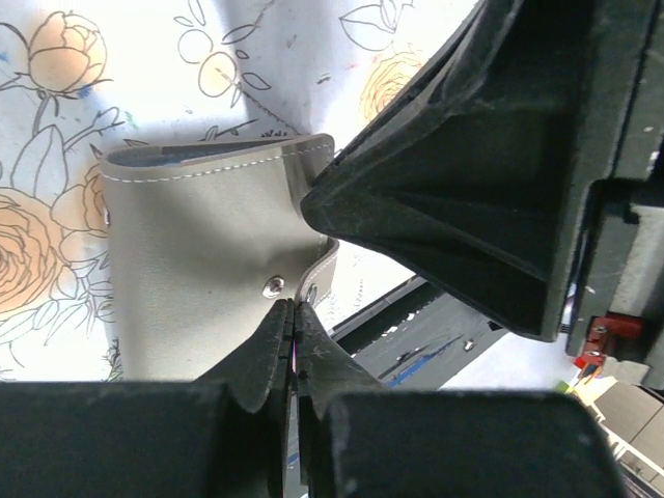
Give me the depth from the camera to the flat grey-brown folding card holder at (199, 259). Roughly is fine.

About 5in.

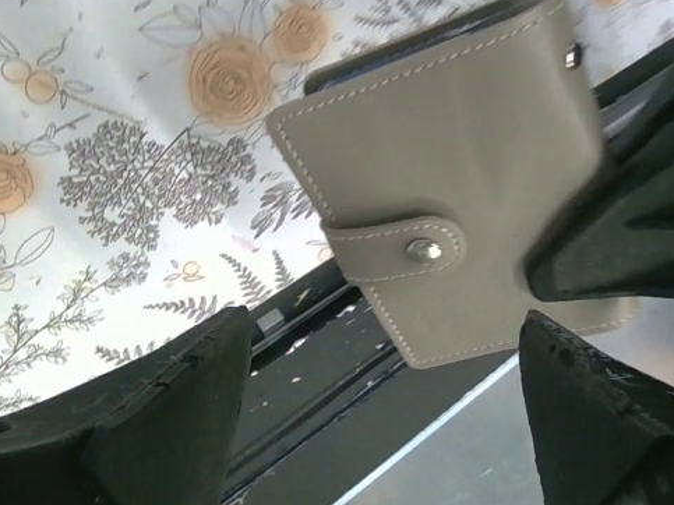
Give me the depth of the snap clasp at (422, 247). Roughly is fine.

About 7in.

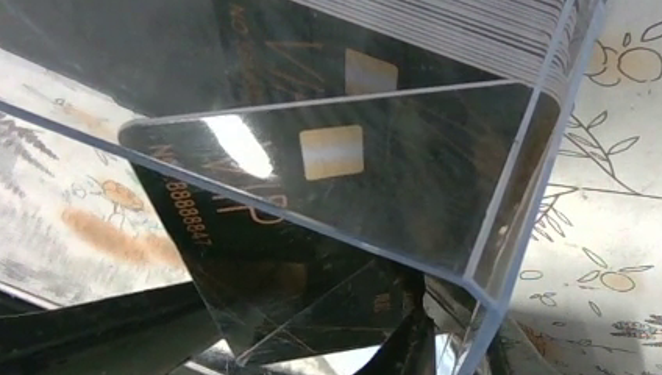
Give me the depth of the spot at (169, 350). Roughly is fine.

About 5in.

